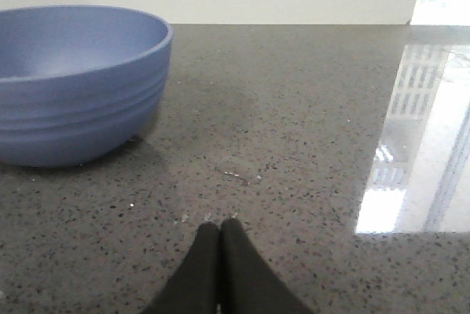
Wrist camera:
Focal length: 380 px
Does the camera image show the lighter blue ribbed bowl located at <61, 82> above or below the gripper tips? Above
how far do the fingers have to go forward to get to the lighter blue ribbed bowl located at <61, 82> 7.6 centimeters
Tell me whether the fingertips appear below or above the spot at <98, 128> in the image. Below
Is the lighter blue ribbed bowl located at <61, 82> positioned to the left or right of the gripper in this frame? Left
